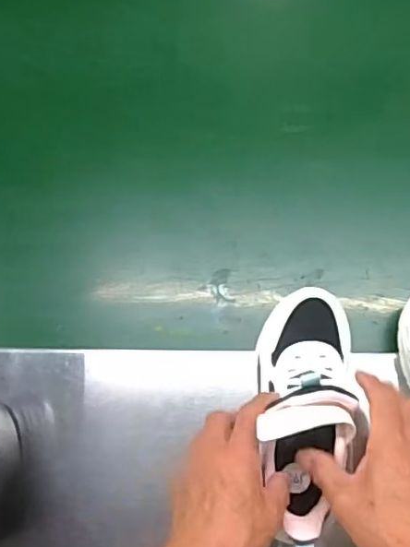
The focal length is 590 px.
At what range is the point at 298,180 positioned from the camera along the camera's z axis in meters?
0.641

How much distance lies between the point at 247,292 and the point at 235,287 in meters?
0.013

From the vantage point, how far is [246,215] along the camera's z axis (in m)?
0.643

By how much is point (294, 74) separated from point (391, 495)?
45.8cm

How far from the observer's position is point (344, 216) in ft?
2.091

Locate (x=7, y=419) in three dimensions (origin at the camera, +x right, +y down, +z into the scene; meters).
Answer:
(-0.198, 0.148, 0.584)

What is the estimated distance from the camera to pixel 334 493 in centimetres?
42.8

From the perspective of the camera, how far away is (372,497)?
0.404m

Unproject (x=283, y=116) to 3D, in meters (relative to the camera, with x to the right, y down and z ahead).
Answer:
(0.087, -0.169, 0.652)

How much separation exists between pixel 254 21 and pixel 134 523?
0.555 metres

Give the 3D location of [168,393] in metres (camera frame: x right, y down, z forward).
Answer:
(-0.036, 0.123, 0.588)

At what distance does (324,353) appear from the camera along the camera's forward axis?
20.43 inches

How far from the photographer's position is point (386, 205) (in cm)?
64.1

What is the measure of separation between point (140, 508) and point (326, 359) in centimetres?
23.1

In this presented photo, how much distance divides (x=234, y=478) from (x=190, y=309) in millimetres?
242

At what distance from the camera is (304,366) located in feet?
1.692

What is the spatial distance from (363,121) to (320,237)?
138 mm

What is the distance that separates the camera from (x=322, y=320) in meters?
0.541
